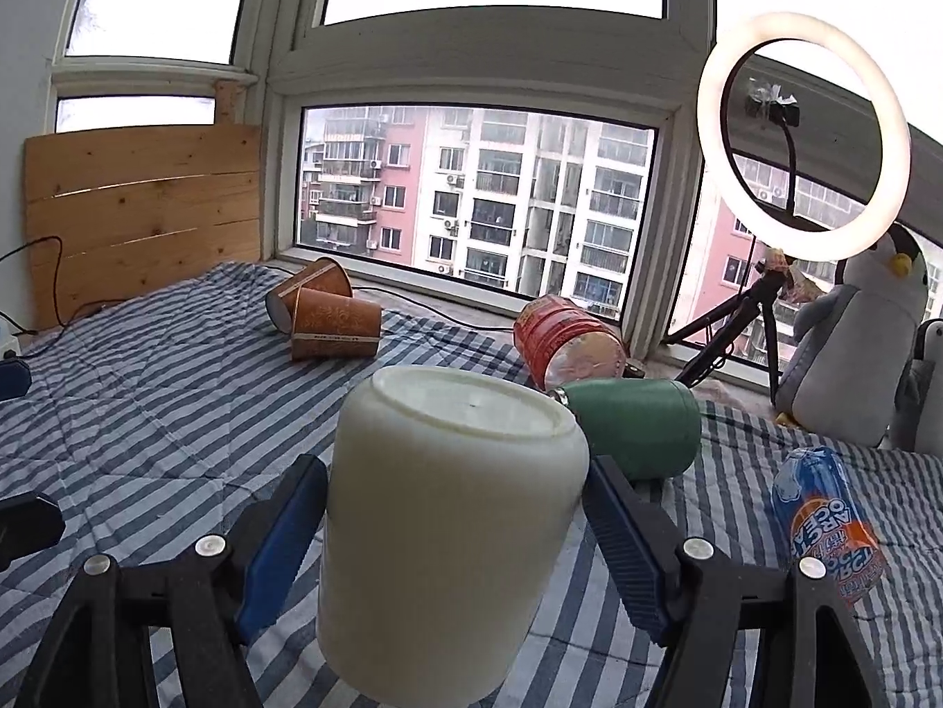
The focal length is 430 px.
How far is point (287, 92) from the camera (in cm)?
65.2
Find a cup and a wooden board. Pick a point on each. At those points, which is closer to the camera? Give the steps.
Cup: pixel (329, 324), depth ≈ 39.3 cm
Wooden board: pixel (225, 152), depth ≈ 62.7 cm
Depths: 39.3 < 62.7
Closer: cup
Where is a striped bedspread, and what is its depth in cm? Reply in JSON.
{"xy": [167, 412], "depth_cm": 29.2}
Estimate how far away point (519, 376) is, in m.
0.437
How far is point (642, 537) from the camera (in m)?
0.079
